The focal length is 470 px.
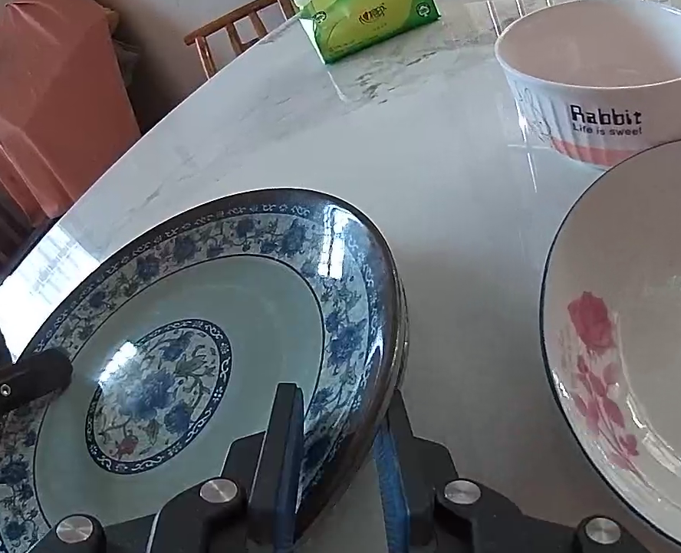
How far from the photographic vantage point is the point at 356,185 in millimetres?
288

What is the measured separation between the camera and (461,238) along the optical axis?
0.221 metres

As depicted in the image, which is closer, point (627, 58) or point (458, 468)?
point (458, 468)

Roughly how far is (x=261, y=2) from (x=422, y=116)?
1.298 meters

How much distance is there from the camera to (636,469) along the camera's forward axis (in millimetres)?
115

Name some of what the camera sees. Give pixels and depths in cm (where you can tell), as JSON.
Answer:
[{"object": "Rabbit bowl", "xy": [606, 83]}, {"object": "blue-flowered plate", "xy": [199, 314], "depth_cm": 20.0}]

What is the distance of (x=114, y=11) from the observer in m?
1.876

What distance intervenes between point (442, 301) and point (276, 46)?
544 mm

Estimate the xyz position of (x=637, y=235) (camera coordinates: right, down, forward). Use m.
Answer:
(0.118, -0.017, 0.161)

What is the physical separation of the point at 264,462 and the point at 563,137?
0.605 ft

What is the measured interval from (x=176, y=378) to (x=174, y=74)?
2278 mm

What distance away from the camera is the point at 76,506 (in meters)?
0.145

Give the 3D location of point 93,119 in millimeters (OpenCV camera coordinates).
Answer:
(-1136, -728, 1878)

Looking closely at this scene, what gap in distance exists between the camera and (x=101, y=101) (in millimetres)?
1881

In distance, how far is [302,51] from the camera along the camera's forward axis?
537 millimetres

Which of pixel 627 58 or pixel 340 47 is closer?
pixel 627 58

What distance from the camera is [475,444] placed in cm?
15.3
